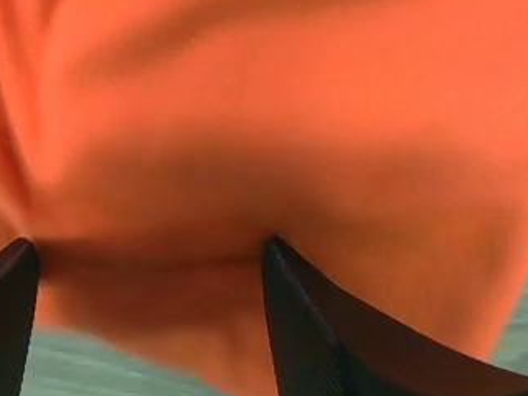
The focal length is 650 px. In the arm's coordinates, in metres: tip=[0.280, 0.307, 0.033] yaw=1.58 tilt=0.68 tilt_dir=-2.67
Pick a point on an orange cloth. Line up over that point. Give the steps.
Orange cloth: pixel (144, 22)
Going straight down, the gripper lands at: (162, 239)
Offset right in the image ≈ -0.003 m
Offset up in the image ≈ 0.052 m
Image right, in the arm's axes = (cos(yaw), sin(yaw)) = (cos(1.58), sin(1.58)) = (-0.009, 1.000)
Image up, in the arm's axes = (-sin(yaw), cos(yaw)) = (-1.000, -0.009)
Move = offset right × image right + offset up × image up = -0.003 × (-0.009, 1.000) + 0.052 × (-1.000, -0.009) = (-0.052, -0.003) m
Target = tip + move = (0.280, 0.307) + (-0.052, -0.003) = (0.228, 0.304) m
Length of the move = √((-0.052)² + (-0.003)²) = 0.052 m
Lined up to begin with (within 0.02 m)? 0.052 ≥ 0.02, so no
